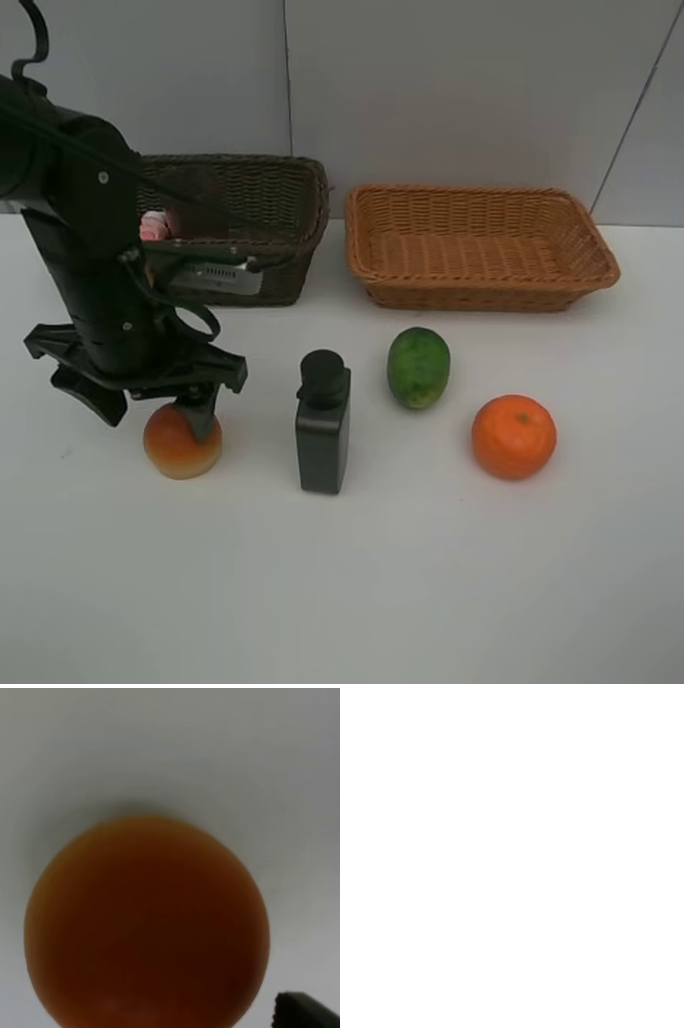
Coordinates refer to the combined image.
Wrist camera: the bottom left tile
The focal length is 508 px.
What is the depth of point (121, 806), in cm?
14.3
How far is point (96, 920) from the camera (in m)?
0.112
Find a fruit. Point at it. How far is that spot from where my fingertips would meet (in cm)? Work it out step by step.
Where the fingertips would meet: pixel (121, 1009), depth ≈ 12.4 cm
Fruit: pixel (147, 943), depth ≈ 11.2 cm
Ahead = object depth - fingertip depth = 11.2 - 12.4 = -1.2 cm
Right of the fingertips ≈ 0.5 cm
Down from the fingertips ≈ -1.7 cm
Distance = √(ahead² + right² + down²) = √((-1.2)² + 0.5² + (-1.7)²) = 2.1 cm
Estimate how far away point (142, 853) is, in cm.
11.4
